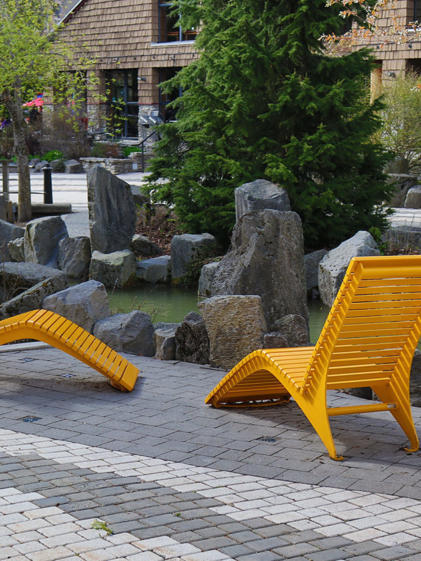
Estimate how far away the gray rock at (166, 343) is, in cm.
821.9
